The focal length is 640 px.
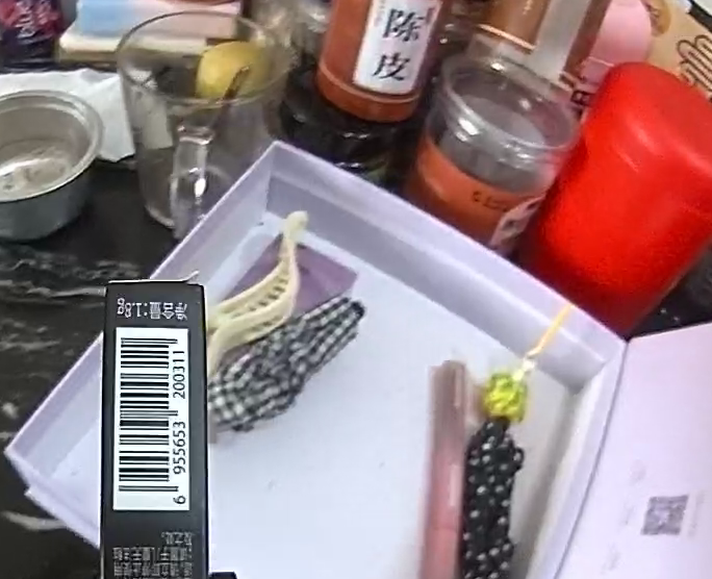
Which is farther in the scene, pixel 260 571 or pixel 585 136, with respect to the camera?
pixel 585 136

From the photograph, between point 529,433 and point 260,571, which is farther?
point 529,433

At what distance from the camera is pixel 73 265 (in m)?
0.339

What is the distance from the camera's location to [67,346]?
0.309 meters

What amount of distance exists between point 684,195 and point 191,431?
29.3cm

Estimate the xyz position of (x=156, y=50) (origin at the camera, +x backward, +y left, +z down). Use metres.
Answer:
(-0.334, 0.102, -0.138)

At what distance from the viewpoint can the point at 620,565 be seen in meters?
0.224

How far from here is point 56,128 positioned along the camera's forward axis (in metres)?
0.361

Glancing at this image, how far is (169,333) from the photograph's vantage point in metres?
0.106

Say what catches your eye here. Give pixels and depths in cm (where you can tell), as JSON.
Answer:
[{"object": "black-and-white checked hair tie", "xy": [281, 361]}, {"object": "red canister", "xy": [635, 195], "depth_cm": 31.8}, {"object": "steel bowl", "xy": [16, 164], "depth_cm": 36.7}, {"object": "dotted black scrunchie", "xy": [484, 533], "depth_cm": 28.2}, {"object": "pink stick", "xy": [437, 481], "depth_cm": 30.4}, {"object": "glass mug", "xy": [198, 111]}]

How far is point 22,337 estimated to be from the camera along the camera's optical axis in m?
0.306

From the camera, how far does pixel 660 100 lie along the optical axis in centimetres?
30.7

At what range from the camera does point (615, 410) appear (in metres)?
0.297

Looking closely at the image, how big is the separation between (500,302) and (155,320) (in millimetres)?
273

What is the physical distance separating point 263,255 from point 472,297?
118mm

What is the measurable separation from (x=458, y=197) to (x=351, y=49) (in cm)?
9.8

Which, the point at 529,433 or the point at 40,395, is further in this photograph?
the point at 529,433

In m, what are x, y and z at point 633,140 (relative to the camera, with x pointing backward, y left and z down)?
(-0.305, -0.146, -0.080)
